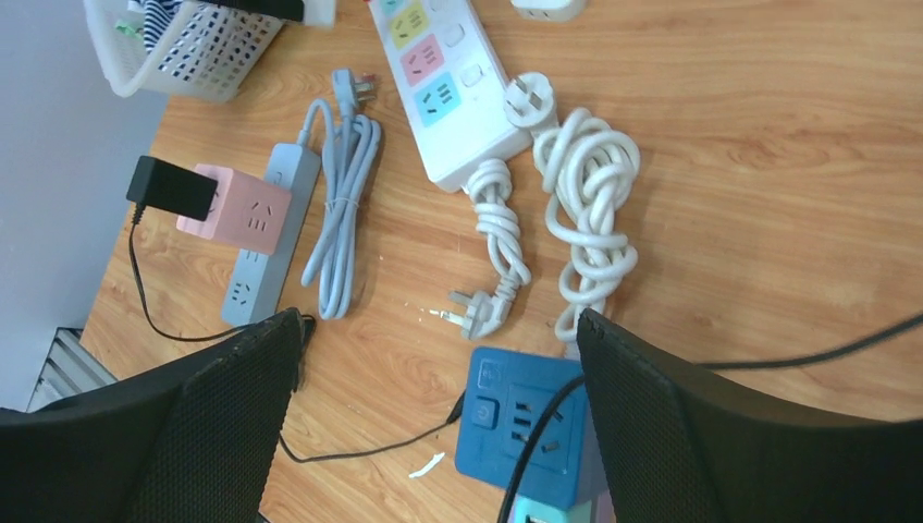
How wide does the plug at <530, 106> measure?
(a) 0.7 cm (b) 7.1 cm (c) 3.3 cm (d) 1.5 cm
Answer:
(c)
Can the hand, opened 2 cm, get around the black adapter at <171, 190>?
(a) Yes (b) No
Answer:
(b)
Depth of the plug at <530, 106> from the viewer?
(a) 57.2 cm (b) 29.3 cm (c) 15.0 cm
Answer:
(b)
